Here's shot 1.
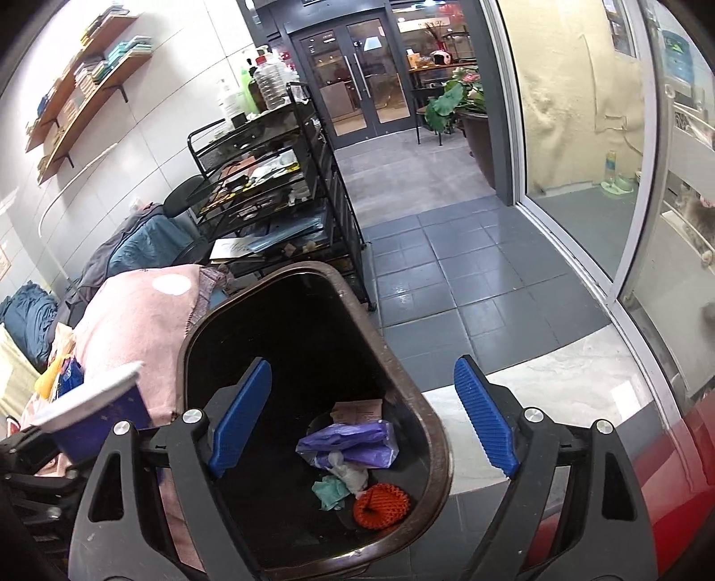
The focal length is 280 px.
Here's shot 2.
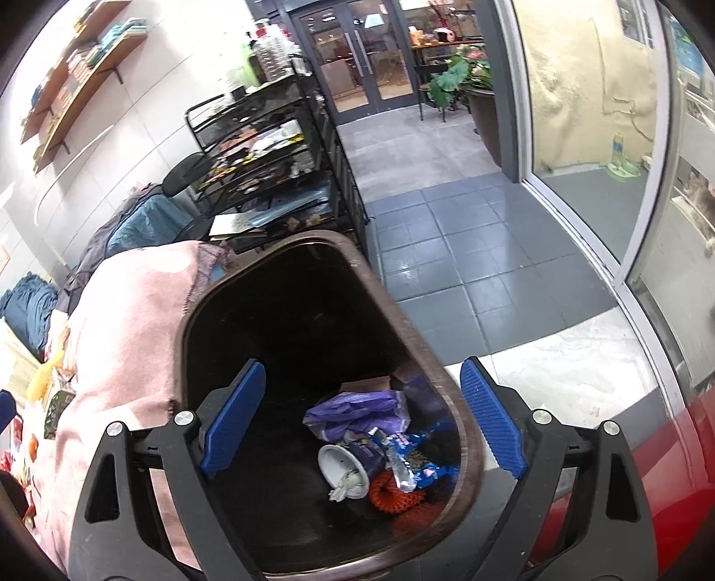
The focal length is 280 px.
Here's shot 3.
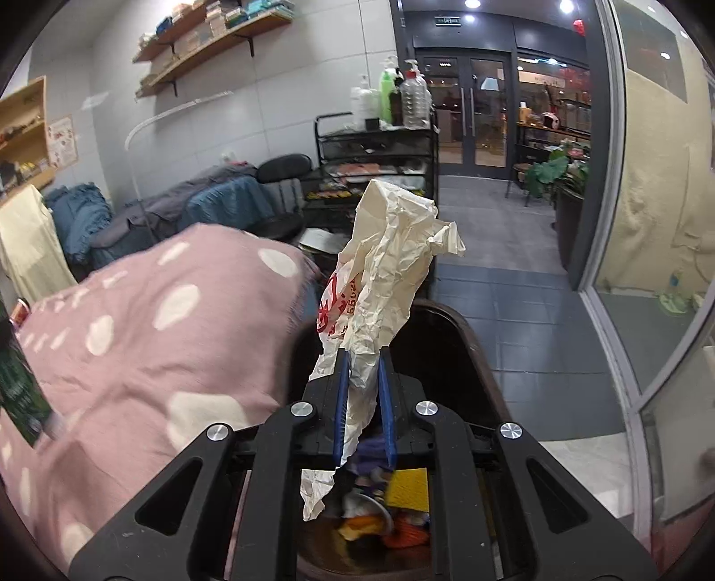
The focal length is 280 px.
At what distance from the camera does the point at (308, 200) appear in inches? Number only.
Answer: 27.8
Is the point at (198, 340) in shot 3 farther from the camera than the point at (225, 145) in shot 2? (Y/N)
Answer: N
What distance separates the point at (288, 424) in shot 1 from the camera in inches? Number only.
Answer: 15.9
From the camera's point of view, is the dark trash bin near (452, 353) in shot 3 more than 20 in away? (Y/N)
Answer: N
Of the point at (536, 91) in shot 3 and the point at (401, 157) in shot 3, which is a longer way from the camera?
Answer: point at (536, 91) in shot 3
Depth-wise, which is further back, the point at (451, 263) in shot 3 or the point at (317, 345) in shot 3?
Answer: point at (451, 263) in shot 3
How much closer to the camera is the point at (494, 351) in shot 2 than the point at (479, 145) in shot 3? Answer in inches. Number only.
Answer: 106.7
